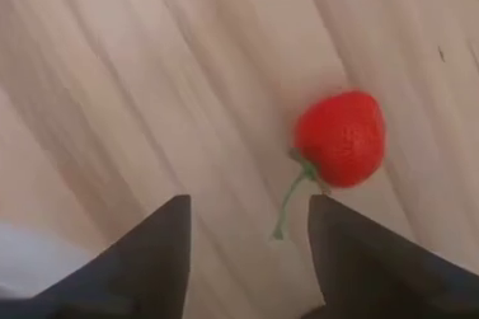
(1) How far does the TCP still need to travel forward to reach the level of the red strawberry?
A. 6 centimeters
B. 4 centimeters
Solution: A
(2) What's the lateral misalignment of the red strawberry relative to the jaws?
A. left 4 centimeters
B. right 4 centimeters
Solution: B
